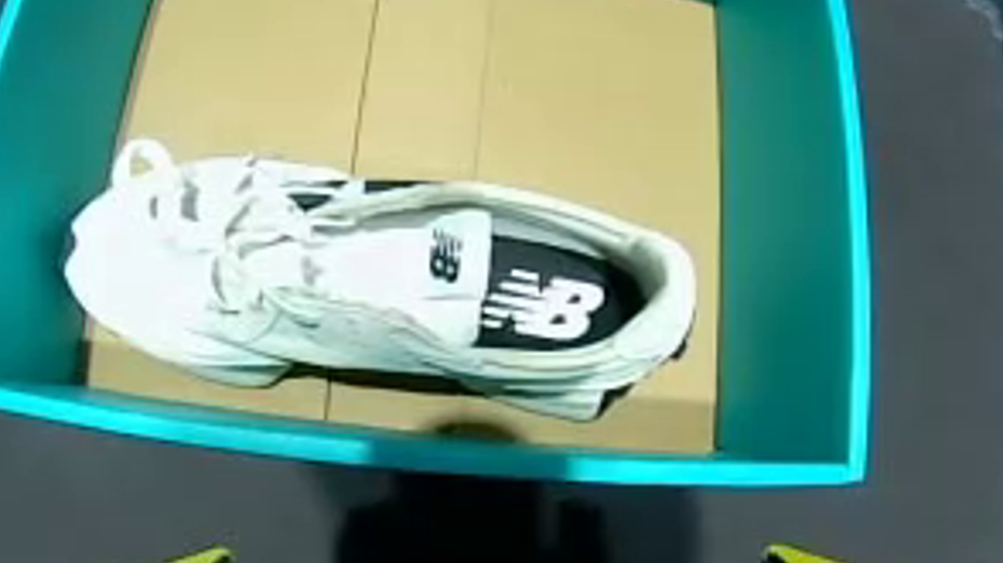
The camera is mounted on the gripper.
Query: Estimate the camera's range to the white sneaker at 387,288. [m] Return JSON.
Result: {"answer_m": 0.277}
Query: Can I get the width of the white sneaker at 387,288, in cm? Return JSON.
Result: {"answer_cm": 7.8}
